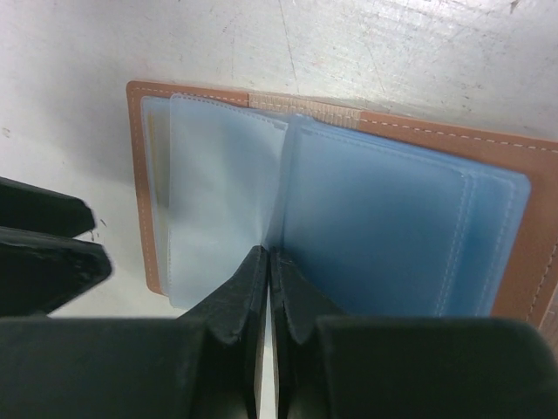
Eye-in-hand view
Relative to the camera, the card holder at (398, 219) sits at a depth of 11.4 cm.
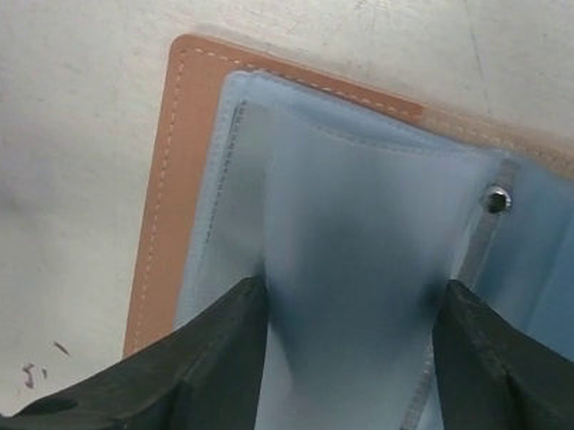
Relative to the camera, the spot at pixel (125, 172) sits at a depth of 16.4 cm.
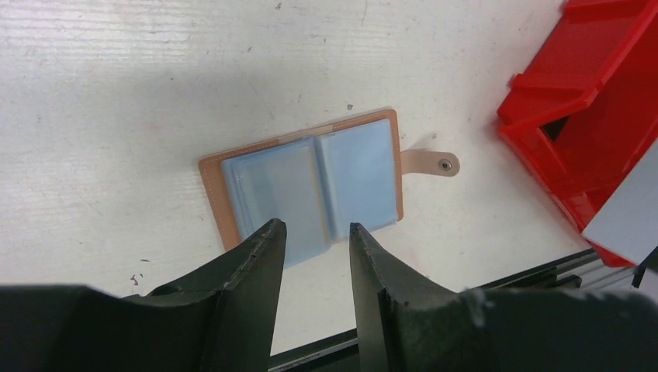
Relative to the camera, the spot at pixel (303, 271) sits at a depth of 29.4 cm.
